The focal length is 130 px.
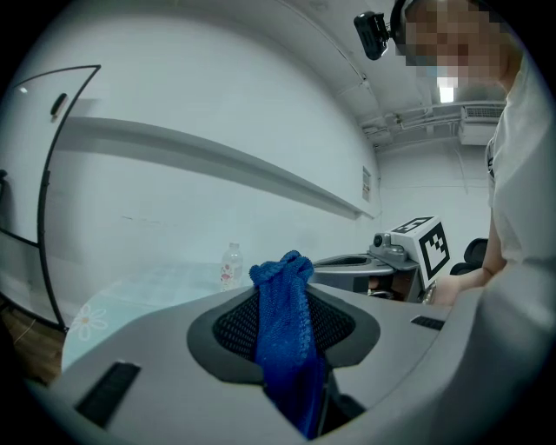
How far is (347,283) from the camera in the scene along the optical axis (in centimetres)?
12.9

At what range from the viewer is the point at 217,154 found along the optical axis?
765 millimetres

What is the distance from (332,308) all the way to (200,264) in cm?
87.7

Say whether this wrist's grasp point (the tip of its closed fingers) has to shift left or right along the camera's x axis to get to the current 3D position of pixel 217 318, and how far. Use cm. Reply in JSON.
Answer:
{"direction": "left", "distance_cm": 4.0}

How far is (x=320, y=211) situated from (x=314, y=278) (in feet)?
4.480

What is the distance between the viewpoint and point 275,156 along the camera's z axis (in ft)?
2.842

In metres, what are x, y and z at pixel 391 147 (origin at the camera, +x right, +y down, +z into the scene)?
(2.357, -1.560, 2.012)

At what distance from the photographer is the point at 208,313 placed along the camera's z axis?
0.060 m

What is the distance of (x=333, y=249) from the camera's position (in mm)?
1645

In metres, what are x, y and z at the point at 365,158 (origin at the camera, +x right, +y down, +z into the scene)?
(1.491, -1.089, 1.886)

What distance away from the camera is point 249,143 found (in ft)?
2.454

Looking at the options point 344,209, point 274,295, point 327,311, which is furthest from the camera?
point 344,209

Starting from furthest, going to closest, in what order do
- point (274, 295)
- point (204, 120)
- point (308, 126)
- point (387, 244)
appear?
point (308, 126) > point (204, 120) > point (387, 244) > point (274, 295)

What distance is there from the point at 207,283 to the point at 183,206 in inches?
18.75

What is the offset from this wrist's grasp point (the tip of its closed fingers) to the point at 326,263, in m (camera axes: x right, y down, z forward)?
(0.059, 0.005, 0.063)

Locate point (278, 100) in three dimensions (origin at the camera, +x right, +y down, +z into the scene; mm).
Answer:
(0, -989, 840)

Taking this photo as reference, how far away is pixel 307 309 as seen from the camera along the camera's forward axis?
0.084m

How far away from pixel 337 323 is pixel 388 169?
327.3cm

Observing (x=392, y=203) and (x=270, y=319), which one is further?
(x=392, y=203)

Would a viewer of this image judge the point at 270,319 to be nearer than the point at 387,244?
Yes

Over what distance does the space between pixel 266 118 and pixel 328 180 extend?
81.3 cm

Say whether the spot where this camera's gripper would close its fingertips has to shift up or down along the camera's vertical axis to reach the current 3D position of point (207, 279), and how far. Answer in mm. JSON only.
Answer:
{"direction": "down", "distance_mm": 239}

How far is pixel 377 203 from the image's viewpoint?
2.270 meters

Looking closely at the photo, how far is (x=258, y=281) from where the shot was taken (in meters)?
0.097

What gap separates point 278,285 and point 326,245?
1580 mm

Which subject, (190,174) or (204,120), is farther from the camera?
(190,174)

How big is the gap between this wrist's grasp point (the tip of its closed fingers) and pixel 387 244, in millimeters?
155
